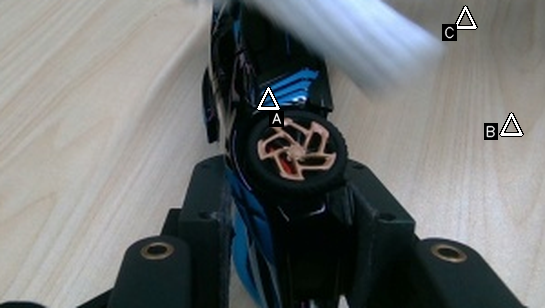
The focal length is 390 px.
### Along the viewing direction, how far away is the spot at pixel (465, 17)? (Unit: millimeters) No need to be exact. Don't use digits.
two hundred eleven millimetres

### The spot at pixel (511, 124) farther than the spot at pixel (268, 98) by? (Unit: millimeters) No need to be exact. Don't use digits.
eighty-three millimetres

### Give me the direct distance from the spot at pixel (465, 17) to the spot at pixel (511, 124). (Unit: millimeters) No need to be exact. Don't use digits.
seventy millimetres

